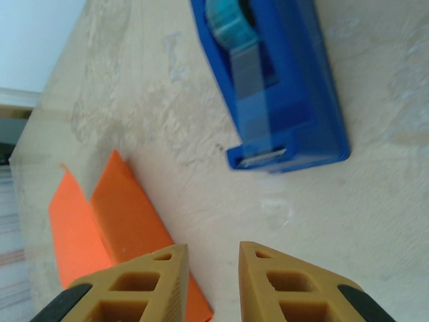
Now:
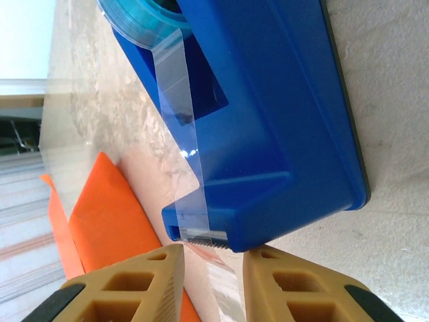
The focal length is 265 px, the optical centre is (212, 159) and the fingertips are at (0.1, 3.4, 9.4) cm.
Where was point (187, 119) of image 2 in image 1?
[249, 94]
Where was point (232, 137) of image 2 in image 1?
[280, 104]
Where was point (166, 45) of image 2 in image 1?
[244, 47]
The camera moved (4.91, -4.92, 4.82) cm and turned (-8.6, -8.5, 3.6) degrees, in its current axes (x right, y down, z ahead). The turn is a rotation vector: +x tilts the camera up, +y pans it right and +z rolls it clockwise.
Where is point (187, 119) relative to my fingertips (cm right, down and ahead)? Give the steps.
In image 1: (249, 94)
Lens distortion: small
Without the rotation = (249, 94) rotated by (8.6, 8.5, -3.6) degrees = (287, 43)
Disparity in x = 287 − 187 = 100 px
Pixels from centre = 287 − 212 = 75 px
Depth = (focal length × move right − pixels from centre × move ahead) / disparity = (265 × 4.91 − 75 × 4.82) / 100 = (1301.15 − 361.5) / 100 = 939.65 / 100 = 9.4 cm
Right of the camera = (x − centre x) × depth / focal length = (187 − 212) × 9.4 / 265 = -0.9 cm
Down from the camera = (y − centre y) × depth / focal length = (119 − 159) × 9.4 / 265 = -1.4 cm
Offset = (right, down, depth) − fingertips = (-0.9, -1.4, 9.4) − (0.1, 3.4, 9.4) = (-1.0, -4.8, 0.0) cm
Would the fingertips close on that exact spot? no
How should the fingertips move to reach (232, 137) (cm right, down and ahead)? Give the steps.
In image 1: (280, 104)
Lens distortion: small
Without the rotation = (280, 104) rotated by (8.6, 8.5, -3.6) degrees = (323, 51)
Disparity in x = 323 − 232 = 91 px
Pixels from centre = 323 − 212 = 111 px
Depth = (focal length × move right − pixels from centre × move ahead) / disparity = (265 × 4.91 − 111 × 4.82) / 91 = (1301.15 − 535.02) / 91 = 766.13 / 91 = 8.4 cm
Right of the camera = (x − centre x) × depth / focal length = (232 − 212) × 8.4 / 265 = 0.6 cm
Down from the camera = (y − centre y) × depth / focal length = (137 − 159) × 8.4 / 265 = -0.7 cm
Offset = (right, down, depth) − fingertips = (0.6, -0.7, 8.4) − (0.1, 3.4, 9.4) = (0.5, -4.1, -1.0) cm
Would the fingertips close on that exact spot? no
